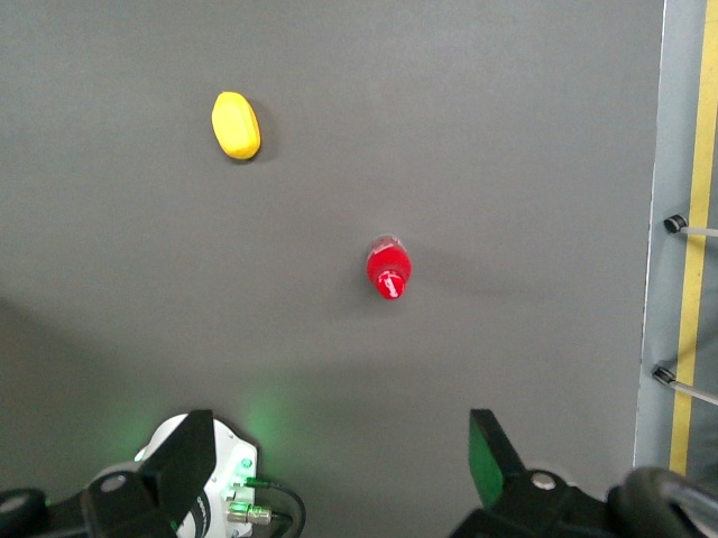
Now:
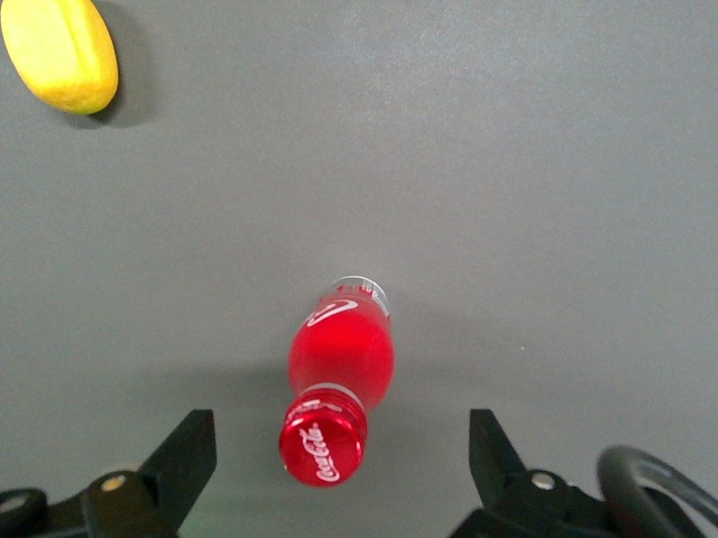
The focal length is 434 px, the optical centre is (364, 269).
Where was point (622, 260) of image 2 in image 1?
[526, 219]
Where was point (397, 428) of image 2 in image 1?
[412, 315]
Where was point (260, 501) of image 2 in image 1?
[340, 360]
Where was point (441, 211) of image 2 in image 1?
[430, 198]
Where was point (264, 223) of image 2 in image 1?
[337, 209]
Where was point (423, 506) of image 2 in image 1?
[428, 357]
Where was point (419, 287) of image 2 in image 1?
[420, 239]
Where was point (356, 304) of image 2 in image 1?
[392, 245]
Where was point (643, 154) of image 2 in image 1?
[534, 163]
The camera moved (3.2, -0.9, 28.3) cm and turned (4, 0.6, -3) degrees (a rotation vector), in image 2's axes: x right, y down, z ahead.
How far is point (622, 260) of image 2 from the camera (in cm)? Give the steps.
Match in image 1: (526, 219)
Lens distortion: small
With the camera's turn undone = (526, 219) rotated by (-4, -0.6, 3) degrees = (522, 258)
Parallax in x = 522 − 622 = -100 px
Pixels from centre = 522 − 364 = 158 px
Depth = (focal length × move right − pixels from centre × move ahead) ÷ parallax = (434 × 3.2 − 158 × 28.3) ÷ (-100) = (1388.8 − 4471.4) ÷ (-100) = -3082.6 ÷ (-100) = 30.8 cm
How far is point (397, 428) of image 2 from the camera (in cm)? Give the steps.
Match in image 1: (412, 315)
Lens distortion: small
With the camera's turn undone = (412, 315) rotated by (-4, -0.6, 3) degrees = (405, 348)
Parallax in y = 348 − 428 = -80 px
Pixels from centre = 348 − 269 = 79 px
Depth = (focal length × move down − pixels from centre × move ahead) ÷ parallax = (434 × (-0.9) − 79 × 28.3) ÷ (-80) = (-390.6 − 2235.7) ÷ (-80) = -2626.3 ÷ (-80) = 32.8 cm
